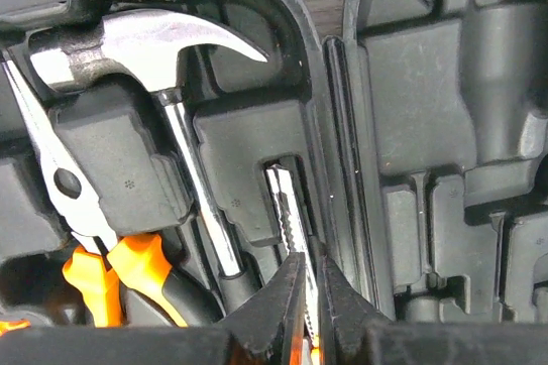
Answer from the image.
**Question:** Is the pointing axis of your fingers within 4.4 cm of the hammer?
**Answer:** Nope

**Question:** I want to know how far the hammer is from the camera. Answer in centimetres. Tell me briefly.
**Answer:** About 12.5 cm.

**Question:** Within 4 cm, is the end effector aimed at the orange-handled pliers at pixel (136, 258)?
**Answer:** Nope

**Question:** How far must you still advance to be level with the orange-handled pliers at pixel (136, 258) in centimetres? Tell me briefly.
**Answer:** Looks like 0.6 cm.

